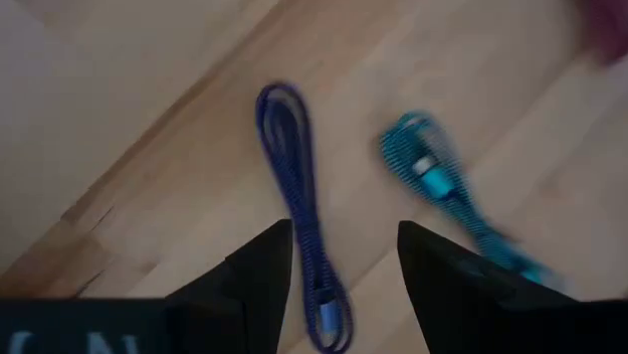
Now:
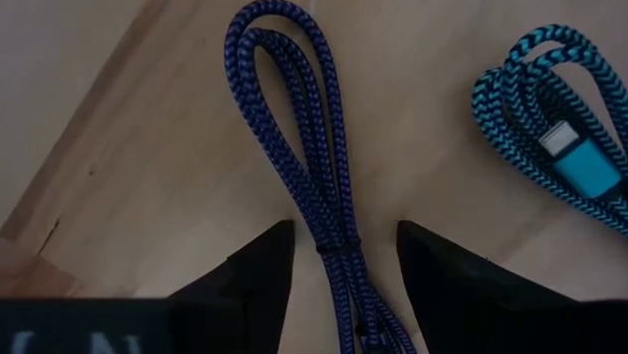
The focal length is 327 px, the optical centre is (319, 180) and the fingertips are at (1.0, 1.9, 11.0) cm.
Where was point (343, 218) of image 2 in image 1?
[311, 209]
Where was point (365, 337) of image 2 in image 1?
[320, 289]
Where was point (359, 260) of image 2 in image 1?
[318, 238]
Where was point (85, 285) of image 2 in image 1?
[120, 258]
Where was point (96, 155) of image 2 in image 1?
[148, 166]
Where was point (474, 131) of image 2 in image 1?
[382, 164]
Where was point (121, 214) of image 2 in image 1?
[158, 206]
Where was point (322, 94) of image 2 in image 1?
[303, 140]
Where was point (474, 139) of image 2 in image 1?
[380, 168]
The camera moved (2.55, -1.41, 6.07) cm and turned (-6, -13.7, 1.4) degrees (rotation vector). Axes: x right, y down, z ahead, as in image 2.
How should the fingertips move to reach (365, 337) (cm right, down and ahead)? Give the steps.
In image 1: (320, 289)
Lens distortion: small
Corrected for the turn = (320, 289) rotated by (6, 13.7, -1.4) degrees = (401, 254)
Disparity in y = 254 - 337 = -83 px
Pixels from centre = 254 - 180 = 74 px
Depth = (focal length * move down - pixels from centre * move ahead) / disparity = (327 * (-1.41) - 74 * 6.07) / (-83) = (-461.07 - 449.18) / (-83) = -910.25 / (-83) = 11.0 cm
Right of the camera = (x - centre x) * depth / focal length = (365 - 319) * 11.0 / 327 = 1.5 cm
Down from the camera = (y - centre y) * depth / focal length = (337 - 180) * 11.0 / 327 = 5.3 cm
Offset = (right, down, depth) - fingertips = (1.5, 5.3, 11.0) - (1.0, 1.9, 11.0) = (0.5, 3.4, 0.0) cm
Would the fingertips close on that exact spot? no
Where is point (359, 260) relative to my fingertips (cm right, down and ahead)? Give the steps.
In image 1: (318, 238)
Lens distortion: small
Corrected for the turn = (318, 238) rotated by (6, 13.7, -1.4) degrees = (398, 203)
Disparity in y = 203 - 260 = -57 px
Pixels from centre = 203 - 180 = 23 px
Depth = (focal length * move down - pixels from centre * move ahead) / disparity = (327 * (-1.41) - 23 * 6.07) / (-57) = (-461.07 - 139.61) / (-57) = -600.68 / (-57) = 10.5 cm
Right of the camera = (x - centre x) * depth / focal length = (359 - 319) * 10.5 / 327 = 1.3 cm
Down from the camera = (y - centre y) * depth / focal length = (260 - 180) * 10.5 / 327 = 2.6 cm
Offset = (right, down, depth) - fingertips = (1.3, 2.6, 10.5) - (1.0, 1.9, 11.0) = (0.3, 0.7, -0.5) cm
Would the fingertips close on that exact spot? yes
